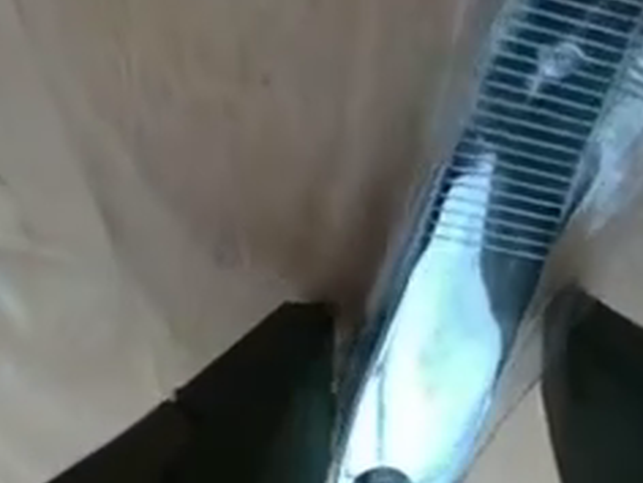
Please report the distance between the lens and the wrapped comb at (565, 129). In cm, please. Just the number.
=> 8.3
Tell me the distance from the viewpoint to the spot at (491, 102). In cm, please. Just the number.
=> 8.2
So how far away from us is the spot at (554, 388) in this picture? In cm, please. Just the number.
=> 10.0
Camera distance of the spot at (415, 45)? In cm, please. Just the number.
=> 8.0
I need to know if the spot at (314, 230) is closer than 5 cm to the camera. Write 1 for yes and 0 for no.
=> 0
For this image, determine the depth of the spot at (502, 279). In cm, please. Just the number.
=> 9.2
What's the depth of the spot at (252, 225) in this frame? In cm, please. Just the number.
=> 9.7
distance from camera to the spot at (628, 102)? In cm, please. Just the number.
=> 8.1
